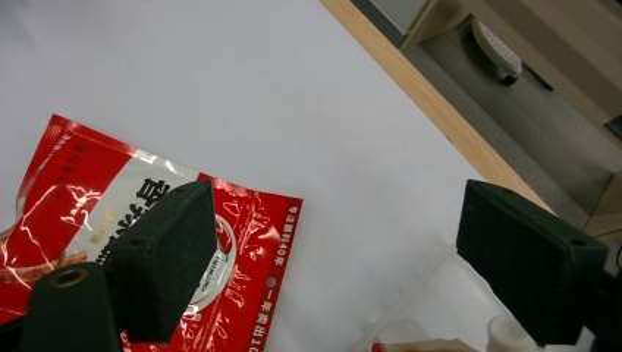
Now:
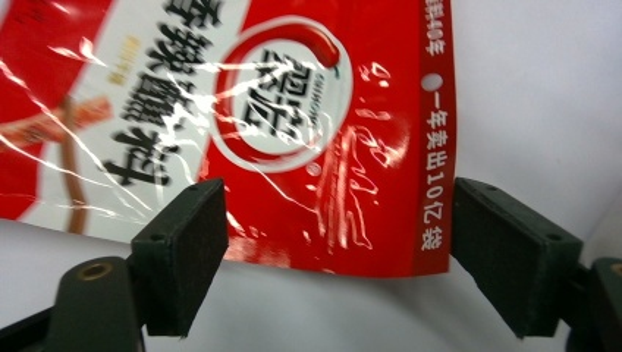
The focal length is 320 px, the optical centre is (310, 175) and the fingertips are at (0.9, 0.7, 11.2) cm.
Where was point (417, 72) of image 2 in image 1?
[265, 274]
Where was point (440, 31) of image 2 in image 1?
[284, 251]
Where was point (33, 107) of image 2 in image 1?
[40, 259]
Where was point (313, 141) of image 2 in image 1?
[202, 300]
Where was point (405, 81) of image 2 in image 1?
[258, 277]
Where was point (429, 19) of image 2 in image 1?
[281, 242]
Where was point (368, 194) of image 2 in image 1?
[221, 338]
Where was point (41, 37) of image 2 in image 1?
[57, 210]
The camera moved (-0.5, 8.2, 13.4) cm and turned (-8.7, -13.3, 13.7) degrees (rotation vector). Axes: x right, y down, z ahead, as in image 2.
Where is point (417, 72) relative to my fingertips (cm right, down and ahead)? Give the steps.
Match in image 1: (265, 274)
Lens distortion: small
Corrected for the turn = (265, 274) rotated by (8.7, 13.3, -13.7) degrees = (358, 222)
Parallax in y = 222 - 72 = 150 px
Pixels from centre = 222 - 175 = 47 px
Depth = (focal length · move down - pixels from centre · move ahead) / parallax = (320 · 8.2 - 47 · 13.4) / 150 = (2624 - 629.8) / 150 = 1994.2 / 150 = 13.3 cm
Right of the camera = (x - centre x) · depth / focal length = (417 - 310) · 13.3 / 320 = 4.4 cm
Down from the camera = (y - centre y) · depth / focal length = (72 - 175) · 13.3 / 320 = -4.3 cm
From the fingertips = (right, down, depth) - fingertips = (4.4, -4.3, 13.3) - (0.9, 0.7, 11.2) = (3.5, -5.0, 2.1) cm
Would closing now pinch that exact spot? no
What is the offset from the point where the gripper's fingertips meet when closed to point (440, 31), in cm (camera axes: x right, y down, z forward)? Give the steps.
Match in image 1: (284, 251)
Lens distortion: small
Corrected for the turn = (284, 251) rotated by (8.7, 13.3, -13.7) degrees = (371, 197)
Parallax in y = 197 - 31 = 166 px
Pixels from centre = 197 - 175 = 22 px
Depth = (focal length · move down - pixels from centre · move ahead) / parallax = (320 · 8.2 - 22 · 13.4) / 166 = (2624 - 294.8) / 166 = 2329.2 / 166 = 14.0 cm
Right of the camera ≈ 5.8 cm
Down from the camera ≈ -6.4 cm
From the fingertips = (right, down, depth) - fingertips = (5.8, -6.4, 14.0) - (0.9, 0.7, 11.2) = (4.9, -7.1, 2.8) cm
Would closing now pinch that exact spot? no
